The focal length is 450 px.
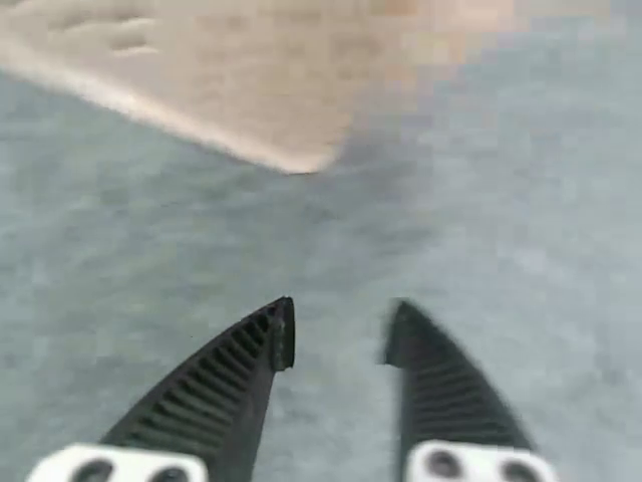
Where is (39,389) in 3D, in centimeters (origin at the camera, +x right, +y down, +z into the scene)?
(-10.5, 5.3, 16.4)

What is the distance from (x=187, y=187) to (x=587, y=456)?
23.9 cm

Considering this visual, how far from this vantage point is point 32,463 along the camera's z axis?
160mm

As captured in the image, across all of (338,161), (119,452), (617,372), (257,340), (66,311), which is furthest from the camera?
(617,372)

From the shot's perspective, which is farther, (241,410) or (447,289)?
(447,289)

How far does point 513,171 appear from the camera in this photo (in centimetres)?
23.6

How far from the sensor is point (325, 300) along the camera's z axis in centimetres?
20.0

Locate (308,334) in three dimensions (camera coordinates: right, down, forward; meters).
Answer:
(-0.009, 0.040, 0.196)

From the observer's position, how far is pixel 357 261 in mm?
206

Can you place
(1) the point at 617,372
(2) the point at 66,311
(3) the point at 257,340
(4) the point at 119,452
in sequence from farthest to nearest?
(1) the point at 617,372
(2) the point at 66,311
(3) the point at 257,340
(4) the point at 119,452

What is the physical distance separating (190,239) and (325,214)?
0.194 feet

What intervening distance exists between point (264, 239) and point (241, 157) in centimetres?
3.7

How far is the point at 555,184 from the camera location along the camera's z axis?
0.804ft

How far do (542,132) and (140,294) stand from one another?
0.21 meters

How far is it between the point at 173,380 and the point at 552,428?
8.21 inches

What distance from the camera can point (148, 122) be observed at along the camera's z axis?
0.18 m

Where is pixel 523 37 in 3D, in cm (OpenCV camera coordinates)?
(10.4, -11.0, 24.6)

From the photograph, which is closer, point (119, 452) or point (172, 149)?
point (119, 452)

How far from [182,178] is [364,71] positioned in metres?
0.10

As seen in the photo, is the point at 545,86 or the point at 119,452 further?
the point at 545,86

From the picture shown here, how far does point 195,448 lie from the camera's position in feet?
0.26

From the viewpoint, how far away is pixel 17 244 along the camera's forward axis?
166 mm

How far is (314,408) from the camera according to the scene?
19.4cm
